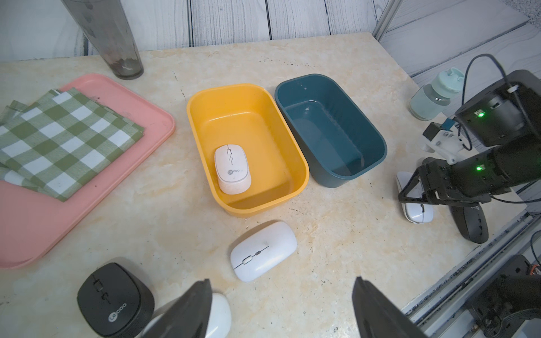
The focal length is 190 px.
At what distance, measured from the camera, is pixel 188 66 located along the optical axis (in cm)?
45.2

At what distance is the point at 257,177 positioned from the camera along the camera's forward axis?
0.360 metres

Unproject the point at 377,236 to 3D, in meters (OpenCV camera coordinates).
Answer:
(0.193, 0.106, 0.361)

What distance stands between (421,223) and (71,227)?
599 mm

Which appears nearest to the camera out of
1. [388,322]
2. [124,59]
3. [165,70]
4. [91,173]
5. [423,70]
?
[388,322]

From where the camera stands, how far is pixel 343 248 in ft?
1.111

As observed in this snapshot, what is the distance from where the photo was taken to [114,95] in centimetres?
37.5

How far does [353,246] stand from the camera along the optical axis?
13.52 inches

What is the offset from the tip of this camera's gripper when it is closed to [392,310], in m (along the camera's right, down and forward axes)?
(0.043, -0.004, -0.024)

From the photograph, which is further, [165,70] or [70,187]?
[165,70]

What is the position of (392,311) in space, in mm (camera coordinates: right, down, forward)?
(43, 46, 70)

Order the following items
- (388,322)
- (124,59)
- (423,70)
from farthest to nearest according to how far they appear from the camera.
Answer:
(423,70) > (124,59) > (388,322)

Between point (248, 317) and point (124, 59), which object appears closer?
point (248, 317)

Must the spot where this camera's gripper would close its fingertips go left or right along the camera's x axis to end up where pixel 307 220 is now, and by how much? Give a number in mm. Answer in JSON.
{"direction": "right", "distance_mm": 57}

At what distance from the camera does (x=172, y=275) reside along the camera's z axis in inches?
10.73

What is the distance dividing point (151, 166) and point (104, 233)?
4.45 inches

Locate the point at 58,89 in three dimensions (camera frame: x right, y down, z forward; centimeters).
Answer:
(-40.1, -15.2, 34.8)

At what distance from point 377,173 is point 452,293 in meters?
0.241

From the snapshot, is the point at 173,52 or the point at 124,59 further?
the point at 173,52

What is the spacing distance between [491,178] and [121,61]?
64.8cm

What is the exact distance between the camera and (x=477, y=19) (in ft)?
1.662

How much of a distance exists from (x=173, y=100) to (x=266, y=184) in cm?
26.4

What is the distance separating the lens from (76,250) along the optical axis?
263 millimetres

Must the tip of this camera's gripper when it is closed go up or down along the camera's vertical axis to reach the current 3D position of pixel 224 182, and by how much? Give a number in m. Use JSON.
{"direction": "up", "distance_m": 0.042}

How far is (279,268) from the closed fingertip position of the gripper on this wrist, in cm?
22.7

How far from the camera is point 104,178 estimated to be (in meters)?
0.306

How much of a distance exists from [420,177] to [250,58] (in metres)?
0.476
